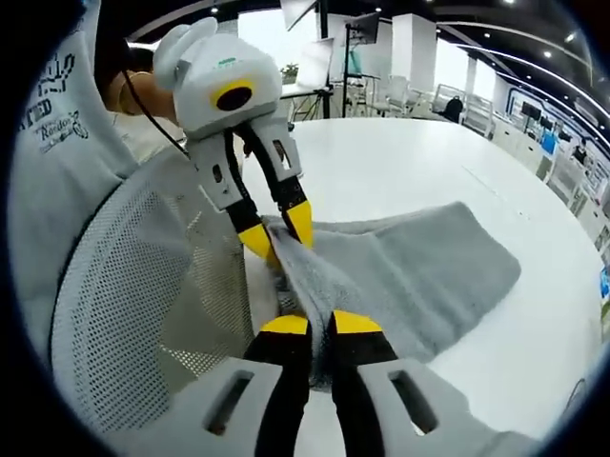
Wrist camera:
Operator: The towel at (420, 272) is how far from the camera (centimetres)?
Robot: About 21.3 cm.
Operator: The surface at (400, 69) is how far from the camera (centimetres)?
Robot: About 314.8 cm.
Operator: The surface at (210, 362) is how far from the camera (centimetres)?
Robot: About 13.9 cm.
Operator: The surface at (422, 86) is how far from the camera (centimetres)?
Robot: About 322.0 cm.
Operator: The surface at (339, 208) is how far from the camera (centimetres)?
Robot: About 32.6 cm.
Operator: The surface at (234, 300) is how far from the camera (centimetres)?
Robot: About 20.9 cm.
